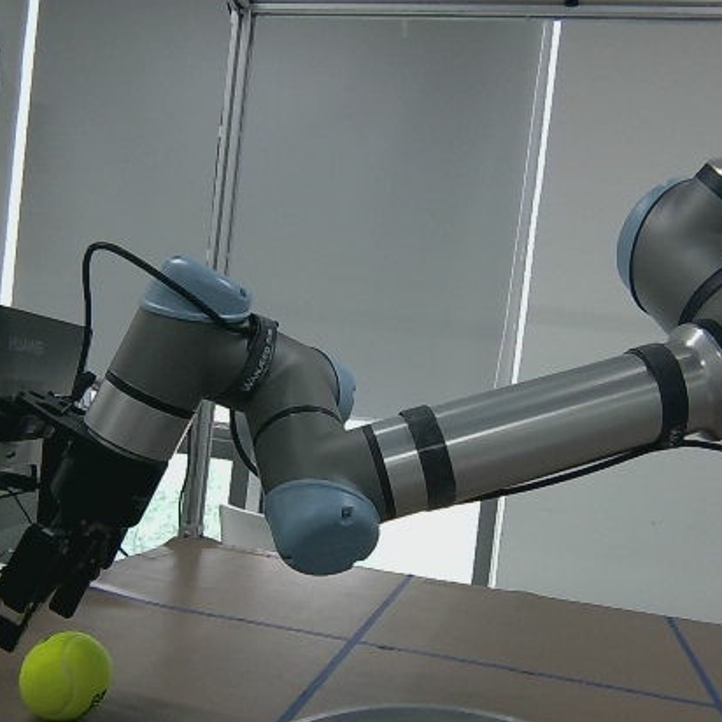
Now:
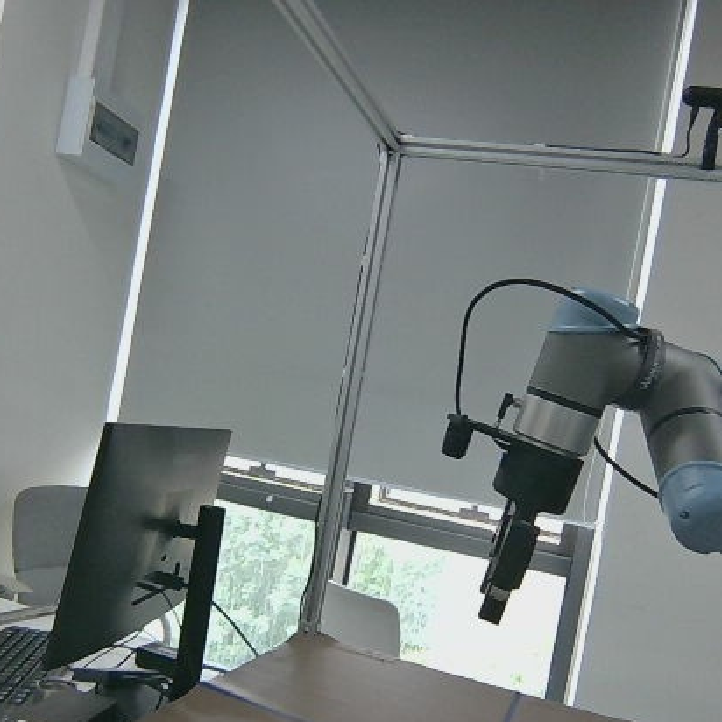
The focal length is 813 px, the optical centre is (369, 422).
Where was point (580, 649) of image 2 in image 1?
[497, 557]
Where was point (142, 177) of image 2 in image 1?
[10, 102]
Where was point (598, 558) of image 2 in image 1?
hidden
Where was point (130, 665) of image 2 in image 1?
out of view
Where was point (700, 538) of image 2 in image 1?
moved
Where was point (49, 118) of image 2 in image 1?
out of view
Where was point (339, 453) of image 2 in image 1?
hidden
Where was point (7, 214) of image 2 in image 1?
out of view
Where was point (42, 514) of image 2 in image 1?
out of view
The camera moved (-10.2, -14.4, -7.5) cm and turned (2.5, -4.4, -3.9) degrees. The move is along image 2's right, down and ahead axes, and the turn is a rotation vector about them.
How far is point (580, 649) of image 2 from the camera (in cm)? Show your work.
Same point in image 1: (497, 557)
Lens distortion: small
Without the rotation = (497, 557) rotated by (-2.5, 4.4, 3.9) degrees = (552, 607)
Shift in y = 607 - 649 = -42 px
Pixels from centre = 607 - 422 = 185 px
Depth = (focal length · move down - pixels from centre · move ahead) / shift = (813 · (-14.4) - 185 · (-7.5)) / (-42) = (-11707.2 - (-1387.5)) / (-42) = -10319.7 / (-42) = 245.7 cm
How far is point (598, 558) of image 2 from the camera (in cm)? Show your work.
Same point in image 1: hidden, so can't triangulate
Depth by eye ≈ 246.3 cm
